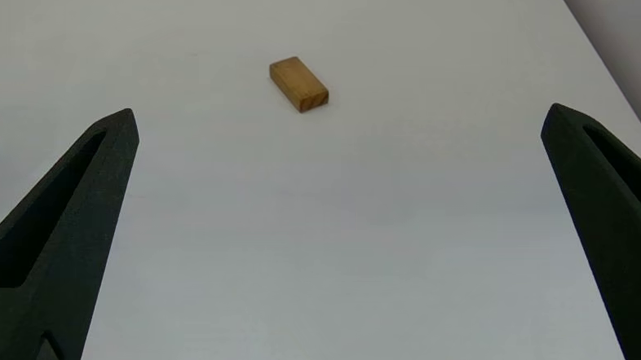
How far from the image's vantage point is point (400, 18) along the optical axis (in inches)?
22.09

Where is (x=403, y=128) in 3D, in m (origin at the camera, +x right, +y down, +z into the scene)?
(0.068, -0.044, 0.441)

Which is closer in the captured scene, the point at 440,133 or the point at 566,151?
the point at 566,151

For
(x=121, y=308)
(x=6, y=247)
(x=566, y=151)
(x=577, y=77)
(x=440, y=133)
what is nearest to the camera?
(x=6, y=247)

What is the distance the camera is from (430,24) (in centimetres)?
55.6

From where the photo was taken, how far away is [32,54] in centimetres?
49.1

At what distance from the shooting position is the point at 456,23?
0.560 m

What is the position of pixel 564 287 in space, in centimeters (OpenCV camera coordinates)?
(15.4, 6.7, 34.6)

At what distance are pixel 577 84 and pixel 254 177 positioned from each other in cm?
31.6

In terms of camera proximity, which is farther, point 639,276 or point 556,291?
point 556,291

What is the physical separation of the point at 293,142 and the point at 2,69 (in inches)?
11.51

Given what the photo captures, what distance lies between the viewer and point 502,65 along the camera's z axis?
0.510 metres

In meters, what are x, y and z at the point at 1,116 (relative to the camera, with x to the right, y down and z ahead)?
(-0.273, -0.055, 0.430)

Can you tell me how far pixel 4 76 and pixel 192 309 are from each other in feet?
1.026

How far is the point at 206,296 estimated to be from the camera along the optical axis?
328 millimetres

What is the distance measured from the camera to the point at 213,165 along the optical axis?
1.319 feet

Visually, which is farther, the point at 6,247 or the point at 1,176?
the point at 1,176

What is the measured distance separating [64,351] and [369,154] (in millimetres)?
349

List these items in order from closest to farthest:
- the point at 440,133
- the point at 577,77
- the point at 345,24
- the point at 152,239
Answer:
the point at 152,239 → the point at 440,133 → the point at 577,77 → the point at 345,24

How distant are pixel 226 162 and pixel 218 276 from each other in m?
0.102

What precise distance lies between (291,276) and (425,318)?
86 millimetres

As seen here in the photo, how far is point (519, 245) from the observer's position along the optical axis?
36.6 centimetres

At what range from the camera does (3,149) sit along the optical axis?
0.404m
